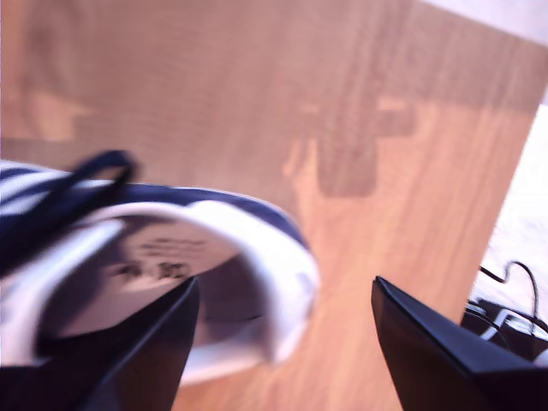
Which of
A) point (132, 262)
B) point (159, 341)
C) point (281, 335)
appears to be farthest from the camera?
point (132, 262)

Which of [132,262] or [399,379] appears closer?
[399,379]

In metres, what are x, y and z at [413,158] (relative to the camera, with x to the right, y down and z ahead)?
(0.081, -0.028, 0.234)

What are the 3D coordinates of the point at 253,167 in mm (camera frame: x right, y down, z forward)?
(-15, -23, 231)

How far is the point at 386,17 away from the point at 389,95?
45 mm

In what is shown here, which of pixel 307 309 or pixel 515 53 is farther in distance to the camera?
pixel 515 53

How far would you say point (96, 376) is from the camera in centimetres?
7.2

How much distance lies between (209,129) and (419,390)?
178 mm

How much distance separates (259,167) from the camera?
23.1 centimetres

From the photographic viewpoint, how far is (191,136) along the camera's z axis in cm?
23.0

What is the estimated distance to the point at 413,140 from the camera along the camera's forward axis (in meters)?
0.233

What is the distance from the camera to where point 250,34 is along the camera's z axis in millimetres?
229

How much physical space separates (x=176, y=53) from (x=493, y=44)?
0.613 ft

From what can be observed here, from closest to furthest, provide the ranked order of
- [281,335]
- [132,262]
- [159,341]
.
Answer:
1. [159,341]
2. [281,335]
3. [132,262]

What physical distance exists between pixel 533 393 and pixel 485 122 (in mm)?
208

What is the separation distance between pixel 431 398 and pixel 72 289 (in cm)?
18.2

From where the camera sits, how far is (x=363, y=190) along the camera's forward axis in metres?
0.234

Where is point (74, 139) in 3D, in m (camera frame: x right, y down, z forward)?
(-0.119, -0.039, 0.229)

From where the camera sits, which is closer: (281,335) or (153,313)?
(153,313)

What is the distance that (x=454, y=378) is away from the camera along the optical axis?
83mm

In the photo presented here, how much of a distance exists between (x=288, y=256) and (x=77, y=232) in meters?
0.082

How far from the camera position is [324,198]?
0.765ft

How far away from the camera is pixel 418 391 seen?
0.099 metres
